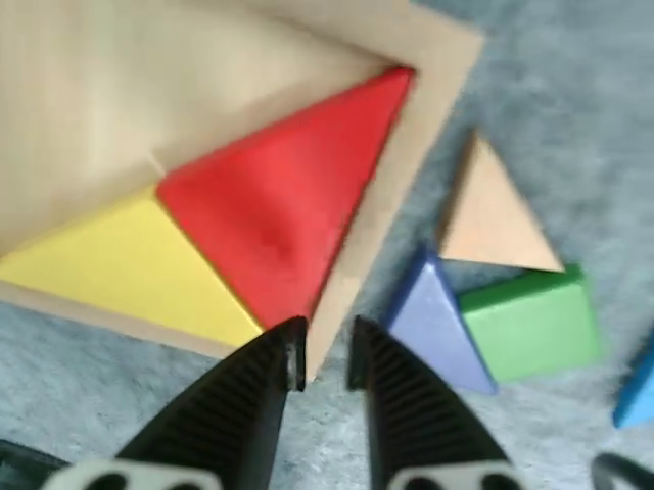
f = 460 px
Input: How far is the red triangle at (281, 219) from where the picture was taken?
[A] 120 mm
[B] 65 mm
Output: A
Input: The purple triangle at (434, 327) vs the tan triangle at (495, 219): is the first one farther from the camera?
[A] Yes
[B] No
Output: A
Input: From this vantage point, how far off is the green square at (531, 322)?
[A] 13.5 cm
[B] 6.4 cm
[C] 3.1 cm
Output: A
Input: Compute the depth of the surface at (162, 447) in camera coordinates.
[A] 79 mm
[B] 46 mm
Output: A
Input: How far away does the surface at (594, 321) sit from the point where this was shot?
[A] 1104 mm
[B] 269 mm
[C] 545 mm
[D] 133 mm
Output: D
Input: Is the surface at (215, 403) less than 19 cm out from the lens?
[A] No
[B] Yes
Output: B
